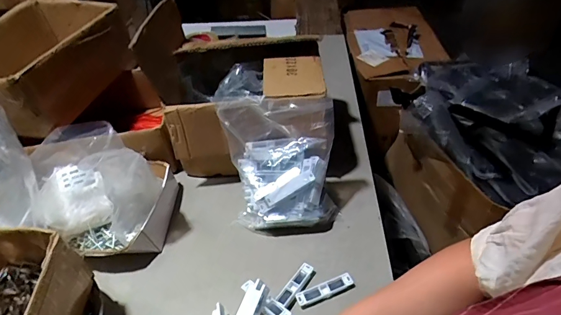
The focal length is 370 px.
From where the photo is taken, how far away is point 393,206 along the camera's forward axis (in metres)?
1.029

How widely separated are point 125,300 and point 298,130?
0.402 meters

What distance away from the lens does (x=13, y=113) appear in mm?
635

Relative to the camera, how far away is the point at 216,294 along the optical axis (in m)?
0.595

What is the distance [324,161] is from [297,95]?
12.8 centimetres

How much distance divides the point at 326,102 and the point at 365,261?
0.280 meters

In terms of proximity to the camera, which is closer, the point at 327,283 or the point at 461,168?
the point at 327,283

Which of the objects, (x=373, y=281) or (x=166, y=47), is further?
(x=166, y=47)

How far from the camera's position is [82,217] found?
64.1cm

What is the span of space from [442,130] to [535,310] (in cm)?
60.0

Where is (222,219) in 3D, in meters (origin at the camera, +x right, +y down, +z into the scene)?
(-0.111, 0.119, 0.704)

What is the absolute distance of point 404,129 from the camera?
911 mm

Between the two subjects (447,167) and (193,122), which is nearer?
(193,122)

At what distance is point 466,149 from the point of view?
0.793 m

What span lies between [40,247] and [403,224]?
84.0 centimetres

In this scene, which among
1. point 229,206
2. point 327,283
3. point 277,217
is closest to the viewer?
point 327,283

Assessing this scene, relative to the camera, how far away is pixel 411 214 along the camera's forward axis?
41.09 inches

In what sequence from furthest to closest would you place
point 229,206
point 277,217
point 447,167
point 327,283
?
point 447,167
point 229,206
point 277,217
point 327,283

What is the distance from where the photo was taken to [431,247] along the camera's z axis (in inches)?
39.67

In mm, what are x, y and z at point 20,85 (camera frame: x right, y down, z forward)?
(-430, -119, 608)

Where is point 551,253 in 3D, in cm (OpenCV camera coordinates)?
(20.7, 7.3, 28.1)

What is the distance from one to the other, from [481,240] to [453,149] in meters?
0.429

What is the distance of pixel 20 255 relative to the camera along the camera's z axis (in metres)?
0.509
